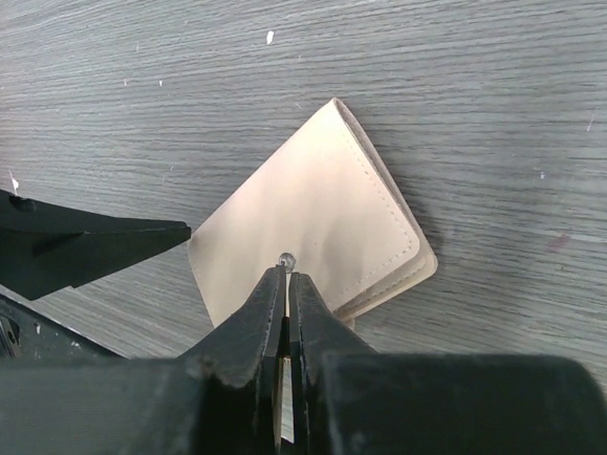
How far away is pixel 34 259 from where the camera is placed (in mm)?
169

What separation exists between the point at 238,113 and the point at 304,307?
5.67 inches

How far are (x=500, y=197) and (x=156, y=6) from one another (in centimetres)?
21.6

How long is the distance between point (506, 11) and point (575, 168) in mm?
58

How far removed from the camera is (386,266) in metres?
0.16

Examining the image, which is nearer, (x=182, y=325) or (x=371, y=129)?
(x=371, y=129)

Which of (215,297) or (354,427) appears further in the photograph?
(215,297)

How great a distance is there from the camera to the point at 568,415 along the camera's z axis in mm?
31

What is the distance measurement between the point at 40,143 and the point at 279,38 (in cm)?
23.2

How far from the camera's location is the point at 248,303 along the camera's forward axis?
4.34 inches

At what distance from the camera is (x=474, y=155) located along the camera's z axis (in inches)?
6.42

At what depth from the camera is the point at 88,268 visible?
0.20 metres

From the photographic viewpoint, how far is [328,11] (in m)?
0.20

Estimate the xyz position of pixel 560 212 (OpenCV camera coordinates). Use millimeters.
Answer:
(84, -5, 149)

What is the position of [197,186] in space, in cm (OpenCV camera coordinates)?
(-5.7, -2.2, 24.4)

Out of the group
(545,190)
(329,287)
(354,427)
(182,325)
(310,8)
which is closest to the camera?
(354,427)

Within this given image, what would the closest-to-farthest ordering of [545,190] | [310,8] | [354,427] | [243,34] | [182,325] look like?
1. [354,427]
2. [545,190]
3. [310,8]
4. [243,34]
5. [182,325]

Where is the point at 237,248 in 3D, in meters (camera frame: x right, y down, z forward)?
(-0.030, 0.010, 0.203)

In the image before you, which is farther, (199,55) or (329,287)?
(199,55)

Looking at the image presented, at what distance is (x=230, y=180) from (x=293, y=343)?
152mm

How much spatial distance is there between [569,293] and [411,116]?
0.08 metres

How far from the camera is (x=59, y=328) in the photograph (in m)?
0.34

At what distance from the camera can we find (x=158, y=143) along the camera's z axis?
261 mm
